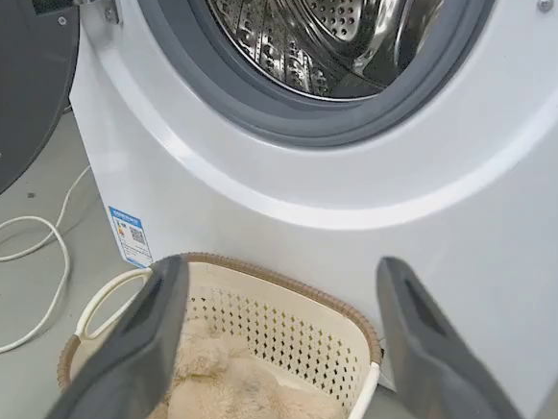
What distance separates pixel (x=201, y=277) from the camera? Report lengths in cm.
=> About 59.3 centimetres
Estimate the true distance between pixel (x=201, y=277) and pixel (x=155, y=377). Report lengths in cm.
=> About 51.4 centimetres
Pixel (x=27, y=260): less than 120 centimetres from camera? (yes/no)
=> Yes
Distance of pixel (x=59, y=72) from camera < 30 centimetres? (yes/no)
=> No
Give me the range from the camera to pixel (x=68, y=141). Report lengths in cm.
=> About 121.9 centimetres
